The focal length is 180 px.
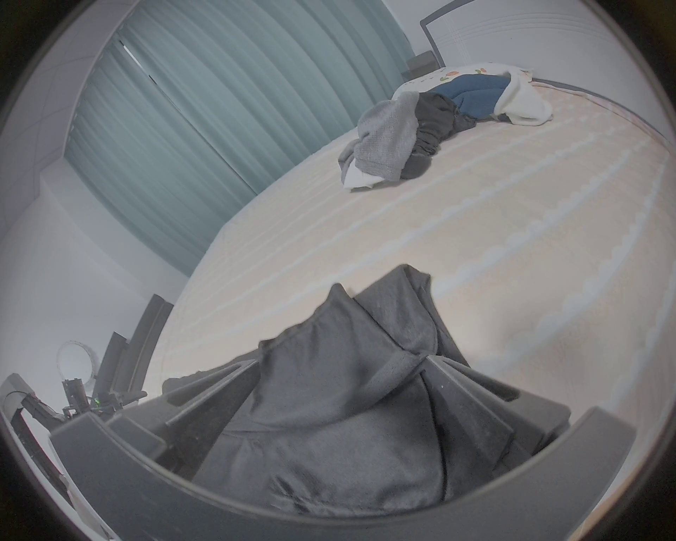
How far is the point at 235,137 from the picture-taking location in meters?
1.120

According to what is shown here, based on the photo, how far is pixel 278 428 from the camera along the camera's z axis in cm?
13.3

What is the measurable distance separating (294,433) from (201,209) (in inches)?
79.43

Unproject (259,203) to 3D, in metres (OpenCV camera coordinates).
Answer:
(-0.431, -0.374, 0.926)

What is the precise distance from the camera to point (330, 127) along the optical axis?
45.75 inches

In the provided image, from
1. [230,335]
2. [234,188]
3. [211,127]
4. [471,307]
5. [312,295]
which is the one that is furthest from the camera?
[234,188]

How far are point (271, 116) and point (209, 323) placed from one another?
144.9cm

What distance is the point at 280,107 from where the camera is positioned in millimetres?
1021

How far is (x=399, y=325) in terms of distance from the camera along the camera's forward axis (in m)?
0.138

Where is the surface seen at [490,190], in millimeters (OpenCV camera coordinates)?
(188, -99, 173)

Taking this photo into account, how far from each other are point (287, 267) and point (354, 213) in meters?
0.147

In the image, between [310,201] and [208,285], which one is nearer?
[310,201]

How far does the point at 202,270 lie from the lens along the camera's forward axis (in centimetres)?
79.1

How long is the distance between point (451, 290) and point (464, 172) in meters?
0.196

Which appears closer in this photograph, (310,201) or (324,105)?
(310,201)

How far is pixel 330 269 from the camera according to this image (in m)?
0.247

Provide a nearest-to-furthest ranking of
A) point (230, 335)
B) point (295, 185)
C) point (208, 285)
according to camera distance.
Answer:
point (230, 335) → point (208, 285) → point (295, 185)

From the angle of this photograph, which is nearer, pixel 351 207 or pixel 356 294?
pixel 356 294

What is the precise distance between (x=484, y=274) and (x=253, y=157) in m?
1.663

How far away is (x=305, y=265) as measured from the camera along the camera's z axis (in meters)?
0.285

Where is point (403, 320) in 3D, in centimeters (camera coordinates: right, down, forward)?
(5.2, 3.9, 13.7)

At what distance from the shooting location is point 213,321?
1.211ft

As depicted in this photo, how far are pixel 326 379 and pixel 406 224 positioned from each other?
19.4cm
